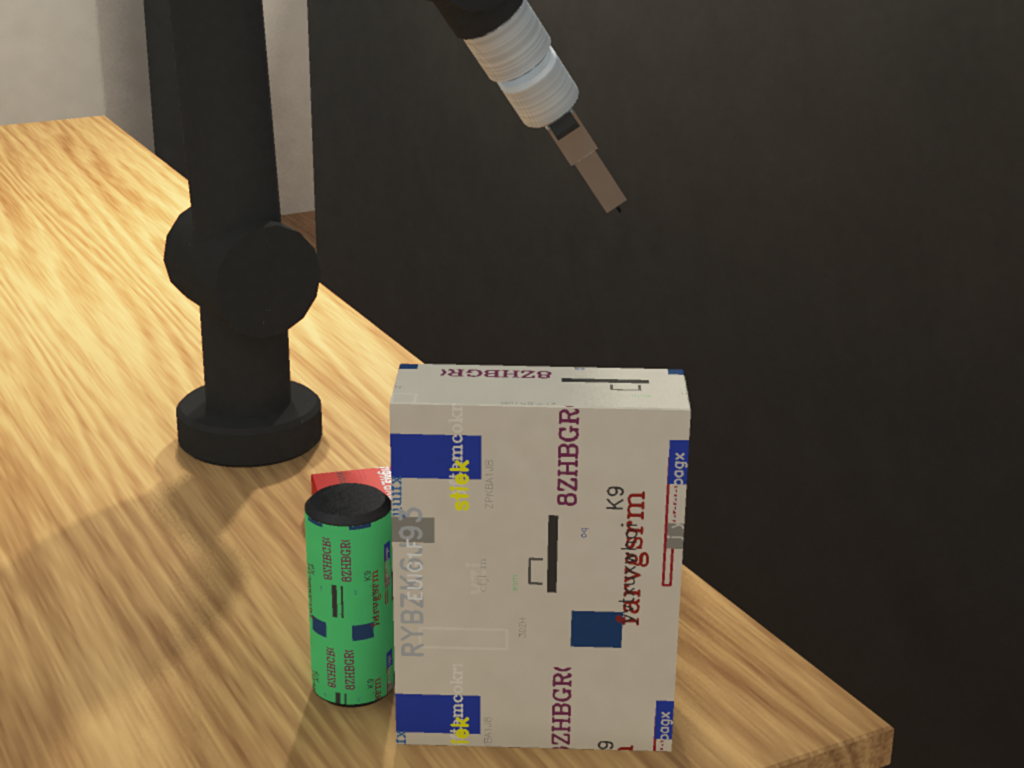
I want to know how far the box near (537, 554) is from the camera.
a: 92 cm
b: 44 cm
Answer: a
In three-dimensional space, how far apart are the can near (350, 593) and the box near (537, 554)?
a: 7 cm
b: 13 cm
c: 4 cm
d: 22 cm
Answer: b
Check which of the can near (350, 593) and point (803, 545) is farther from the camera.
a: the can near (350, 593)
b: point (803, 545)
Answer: b
